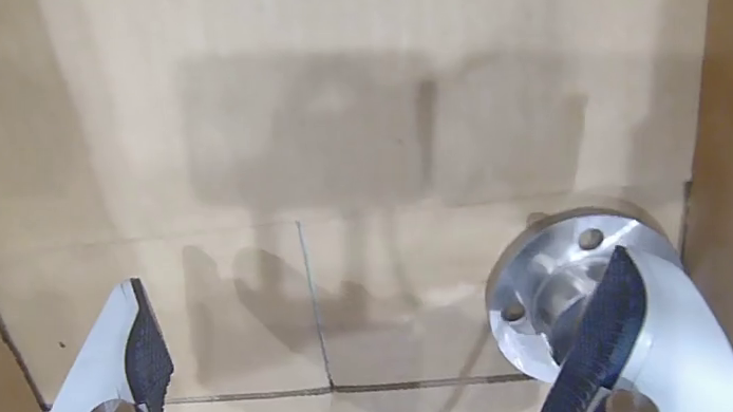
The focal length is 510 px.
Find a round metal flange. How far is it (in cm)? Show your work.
Position in the image: (540, 284)
Edges: (497, 343), (636, 218)
Apparent size = sqrt((636 - 497)**2 + (343 - 218)**2) = 187 px
Real size ~ 5.6 cm
Depth = focal length * real size / apparent size = 510 * 5.6 / 187 = 15.3 cm
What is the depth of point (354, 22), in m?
0.129
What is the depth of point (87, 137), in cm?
14.3
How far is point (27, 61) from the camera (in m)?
0.135
